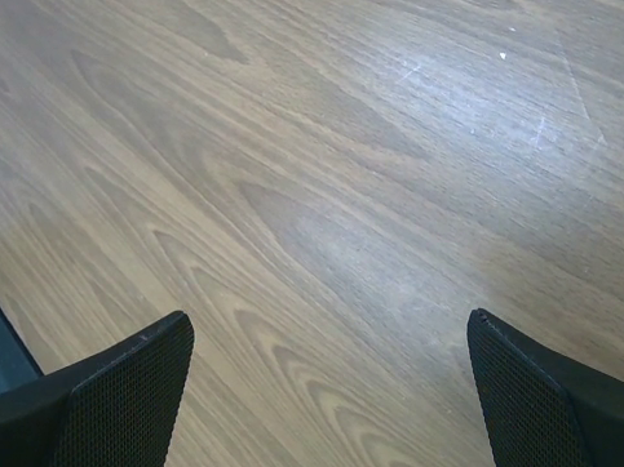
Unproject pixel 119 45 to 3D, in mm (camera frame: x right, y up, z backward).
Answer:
(-139, 136, -382)

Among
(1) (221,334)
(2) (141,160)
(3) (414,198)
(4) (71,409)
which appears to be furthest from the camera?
(2) (141,160)

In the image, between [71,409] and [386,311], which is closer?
[71,409]

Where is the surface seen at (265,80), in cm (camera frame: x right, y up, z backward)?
(-2.6, 8.8, -29.7)

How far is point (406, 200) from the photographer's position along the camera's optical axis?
242 millimetres

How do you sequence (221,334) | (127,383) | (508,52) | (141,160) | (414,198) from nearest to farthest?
(127,383) → (508,52) → (414,198) → (221,334) → (141,160)

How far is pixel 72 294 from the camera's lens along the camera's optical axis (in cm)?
41.6

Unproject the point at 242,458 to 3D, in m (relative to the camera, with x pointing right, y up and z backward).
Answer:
(-0.042, -0.137, -0.304)

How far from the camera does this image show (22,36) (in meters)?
0.47

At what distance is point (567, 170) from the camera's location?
0.20m

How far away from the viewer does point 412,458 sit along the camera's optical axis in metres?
0.24

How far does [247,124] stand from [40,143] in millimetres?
239

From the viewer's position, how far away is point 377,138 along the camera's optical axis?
9.92 inches

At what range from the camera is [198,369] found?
32.7 centimetres

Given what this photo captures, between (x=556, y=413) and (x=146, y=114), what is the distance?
33.8cm

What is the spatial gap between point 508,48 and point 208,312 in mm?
225

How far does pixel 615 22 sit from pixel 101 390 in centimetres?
21.4

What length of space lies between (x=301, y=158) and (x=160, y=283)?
0.14 meters

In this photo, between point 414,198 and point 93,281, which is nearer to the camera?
point 414,198

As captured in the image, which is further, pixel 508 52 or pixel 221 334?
pixel 221 334

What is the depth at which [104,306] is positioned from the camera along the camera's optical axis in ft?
1.28

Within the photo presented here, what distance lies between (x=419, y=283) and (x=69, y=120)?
32.6cm

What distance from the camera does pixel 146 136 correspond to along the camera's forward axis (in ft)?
1.18
